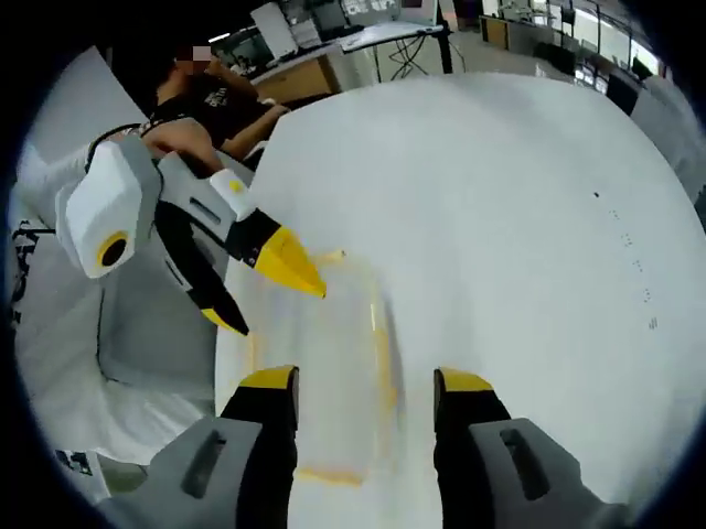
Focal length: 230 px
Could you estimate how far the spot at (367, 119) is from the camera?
Roughly 403 millimeters.
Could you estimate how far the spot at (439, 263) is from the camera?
Roughly 236 millimeters.
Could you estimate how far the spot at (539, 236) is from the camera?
Roughly 214 millimeters.
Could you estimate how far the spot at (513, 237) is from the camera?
Roughly 223 millimeters.
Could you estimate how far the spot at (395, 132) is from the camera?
Roughly 357 millimeters.
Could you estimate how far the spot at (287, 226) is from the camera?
Roughly 323 millimeters.
